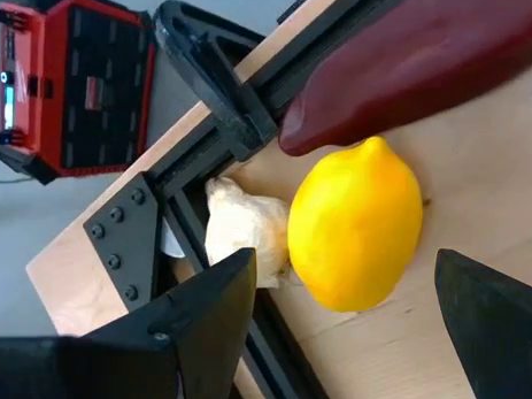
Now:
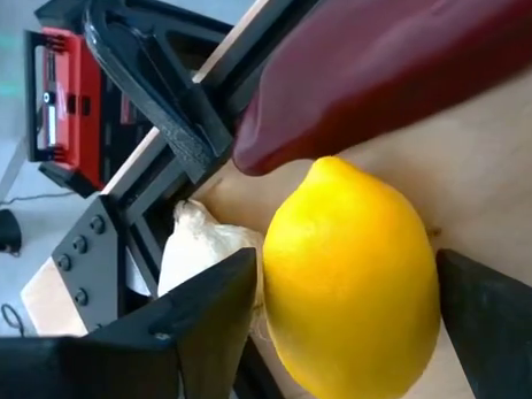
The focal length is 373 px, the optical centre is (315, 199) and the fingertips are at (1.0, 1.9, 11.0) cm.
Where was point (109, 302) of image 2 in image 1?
[144, 266]
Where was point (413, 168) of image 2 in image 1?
[413, 153]
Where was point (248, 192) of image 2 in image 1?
[273, 172]
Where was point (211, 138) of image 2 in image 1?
[259, 126]
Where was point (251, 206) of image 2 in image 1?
[275, 183]
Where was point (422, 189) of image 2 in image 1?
[419, 170]
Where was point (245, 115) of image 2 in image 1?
[288, 109]
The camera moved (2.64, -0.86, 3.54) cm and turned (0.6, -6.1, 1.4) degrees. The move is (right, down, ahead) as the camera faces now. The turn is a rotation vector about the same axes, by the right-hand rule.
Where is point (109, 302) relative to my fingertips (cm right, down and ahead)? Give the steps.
Same point in image 1: (144, 266)
Lens distortion: small
With the camera's turn undone = (144, 266) rotated by (-0.6, 6.1, -1.4) degrees = (191, 271)
Shift in x = 191 - 109 = 82 px
Pixels from centre = 191 - 315 = -124 px
Depth = (focal length * move right - pixels from centre * move ahead) / shift = (373 * 2.64 - (-124) * 3.54) / 82 = (984.72 - (-438.96)) / 82 = 1423.68 / 82 = 17.4 cm
Right of the camera = (x - centre x) * depth / focal length = (109 - 315) * 17.4 / 373 = -9.6 cm
Down from the camera = (y - centre y) * depth / focal length = (302 - 199) * 17.4 / 373 = 4.8 cm
Offset = (right, down, depth) - fingertips = (-9.6, 4.8, 17.4) - (1.0, 1.9, 11.0) = (-10.6, 2.9, 6.4) cm
Would closing now pinch that exact spot? no
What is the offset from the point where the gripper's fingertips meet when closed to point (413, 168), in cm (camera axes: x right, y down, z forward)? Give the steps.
Same point in image 1: (413, 153)
Lens distortion: small
With the camera's turn undone = (413, 153) rotated by (-0.6, 6.1, -1.4) degrees = (456, 152)
Shift in x = 456 - 413 = 43 px
Pixels from centre = 456 - 315 = 141 px
Depth = (focal length * move right - pixels from centre * move ahead) / shift = (373 * 2.64 - 141 * 3.54) / 43 = (984.72 - 499.14) / 43 = 485.58 / 43 = 11.3 cm
Right of the camera = (x - centre x) * depth / focal length = (413 - 315) * 11.3 / 373 = 3.0 cm
Down from the camera = (y - centre y) * depth / focal length = (168 - 199) * 11.3 / 373 = -0.9 cm
Offset = (right, down, depth) - fingertips = (3.0, -0.9, 11.3) - (1.0, 1.9, 11.0) = (2.0, -2.8, 0.3) cm
Would closing now pinch that exact spot? no
